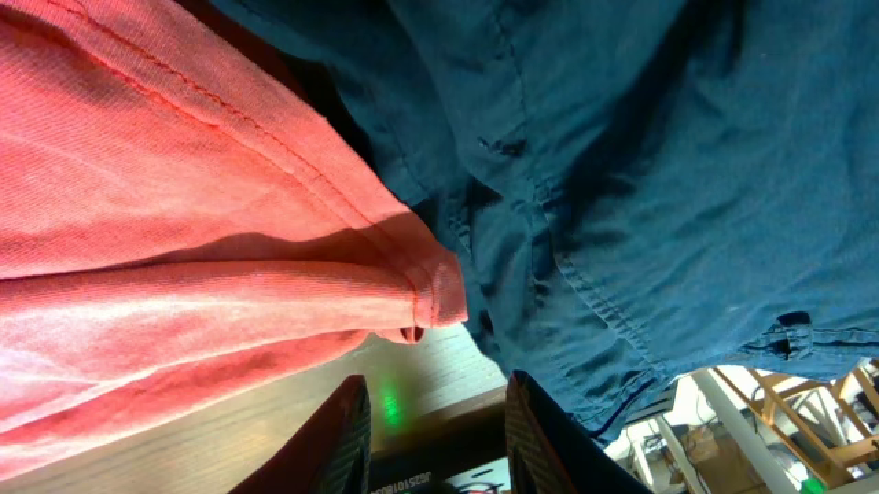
Q: What's the left-right, up-down, front-back correction to get the jaws on the cloth at (x=214, y=251)? In cm, please. Answer in a sentence.
A: Seen from the gripper's frame, the fingertips reach the cloth at (x=214, y=251) by moving 7 centimeters to the left, 1 centimeter up and 6 centimeters forward.
